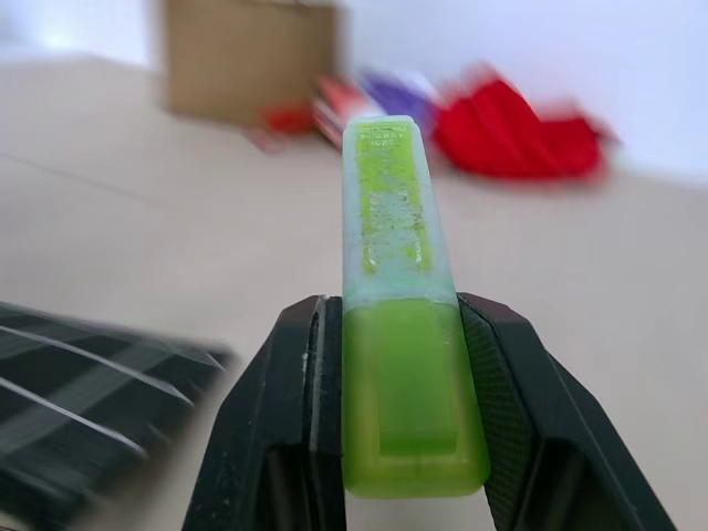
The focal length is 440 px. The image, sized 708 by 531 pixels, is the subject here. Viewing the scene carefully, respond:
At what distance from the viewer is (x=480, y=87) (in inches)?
18.23

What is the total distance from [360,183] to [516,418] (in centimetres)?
7.1

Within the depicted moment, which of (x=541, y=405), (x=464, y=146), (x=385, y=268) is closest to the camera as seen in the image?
(x=541, y=405)

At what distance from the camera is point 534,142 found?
0.457m

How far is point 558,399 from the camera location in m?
0.061

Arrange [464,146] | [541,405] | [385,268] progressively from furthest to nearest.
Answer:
[464,146], [385,268], [541,405]

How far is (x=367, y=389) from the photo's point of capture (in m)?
0.073

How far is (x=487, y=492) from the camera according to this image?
7.1 cm

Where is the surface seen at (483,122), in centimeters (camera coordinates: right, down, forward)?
(13.8, -14.8, 45.0)

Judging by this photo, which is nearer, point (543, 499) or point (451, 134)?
point (543, 499)

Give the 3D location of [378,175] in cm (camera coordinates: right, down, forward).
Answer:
(0.7, -2.4, 11.5)

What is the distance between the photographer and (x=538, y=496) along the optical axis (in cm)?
6.0

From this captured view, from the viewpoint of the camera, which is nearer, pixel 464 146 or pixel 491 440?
pixel 491 440

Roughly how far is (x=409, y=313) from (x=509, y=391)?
2.4cm

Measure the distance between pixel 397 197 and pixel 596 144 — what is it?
0.496 metres

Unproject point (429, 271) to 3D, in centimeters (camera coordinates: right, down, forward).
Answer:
(1.7, 0.1, 9.1)

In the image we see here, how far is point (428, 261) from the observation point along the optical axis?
9.4 centimetres

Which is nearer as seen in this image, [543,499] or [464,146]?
[543,499]

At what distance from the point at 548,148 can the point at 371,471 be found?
0.482 m

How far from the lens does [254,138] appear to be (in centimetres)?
48.5

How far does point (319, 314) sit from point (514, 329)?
0.116ft

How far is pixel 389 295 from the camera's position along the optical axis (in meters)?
0.086
